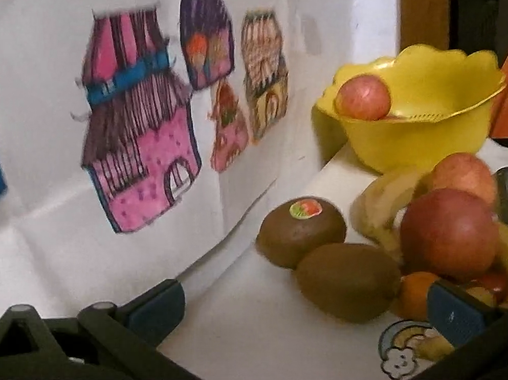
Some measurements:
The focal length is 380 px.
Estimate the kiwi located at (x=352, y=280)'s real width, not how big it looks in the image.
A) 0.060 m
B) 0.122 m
A

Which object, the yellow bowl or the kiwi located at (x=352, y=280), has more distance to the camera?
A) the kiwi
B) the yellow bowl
B

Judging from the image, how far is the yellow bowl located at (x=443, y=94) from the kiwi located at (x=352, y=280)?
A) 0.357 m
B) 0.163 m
A

